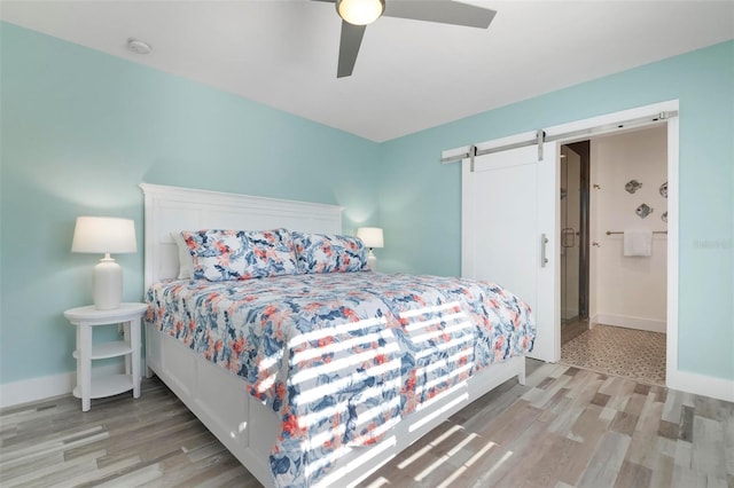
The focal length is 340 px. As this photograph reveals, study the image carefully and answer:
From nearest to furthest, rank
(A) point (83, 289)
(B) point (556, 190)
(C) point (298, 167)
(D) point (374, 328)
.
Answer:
(D) point (374, 328), (A) point (83, 289), (B) point (556, 190), (C) point (298, 167)

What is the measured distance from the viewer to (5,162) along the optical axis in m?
2.20

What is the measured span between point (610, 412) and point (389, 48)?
283cm

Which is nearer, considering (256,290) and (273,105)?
(256,290)

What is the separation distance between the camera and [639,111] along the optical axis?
104 inches

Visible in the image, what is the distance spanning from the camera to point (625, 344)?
3506 millimetres

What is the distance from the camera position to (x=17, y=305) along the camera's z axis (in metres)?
2.24

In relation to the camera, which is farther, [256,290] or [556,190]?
[556,190]

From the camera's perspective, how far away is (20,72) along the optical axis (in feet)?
7.38

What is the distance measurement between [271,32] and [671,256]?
3.30 m

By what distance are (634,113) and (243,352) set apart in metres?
3.27

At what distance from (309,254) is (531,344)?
6.29 feet

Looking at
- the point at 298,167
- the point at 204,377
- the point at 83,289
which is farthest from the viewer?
the point at 298,167

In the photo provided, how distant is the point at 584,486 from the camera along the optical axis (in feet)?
4.78

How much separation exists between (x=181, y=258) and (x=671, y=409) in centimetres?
360

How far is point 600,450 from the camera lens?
171cm

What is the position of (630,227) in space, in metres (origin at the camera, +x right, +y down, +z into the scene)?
(3.30, -0.21, 4.23)

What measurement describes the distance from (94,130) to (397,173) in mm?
3131

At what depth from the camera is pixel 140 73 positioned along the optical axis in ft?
8.83

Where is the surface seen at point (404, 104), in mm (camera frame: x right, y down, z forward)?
(381, -1424, 3451)

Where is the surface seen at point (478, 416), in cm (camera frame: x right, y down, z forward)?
(68, 106, 207)

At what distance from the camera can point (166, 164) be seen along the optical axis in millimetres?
2848

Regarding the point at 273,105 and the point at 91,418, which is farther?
the point at 273,105
